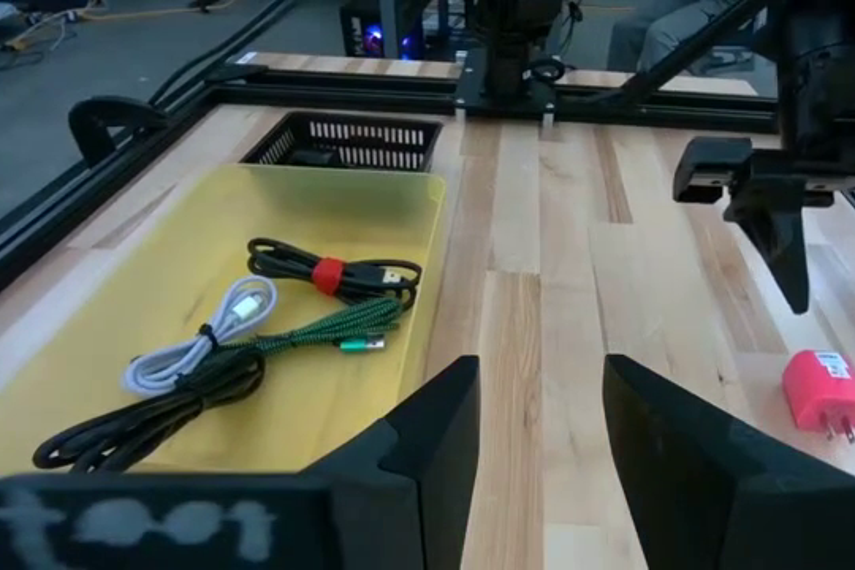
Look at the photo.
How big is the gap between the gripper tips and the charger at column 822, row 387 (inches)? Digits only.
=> 10.4
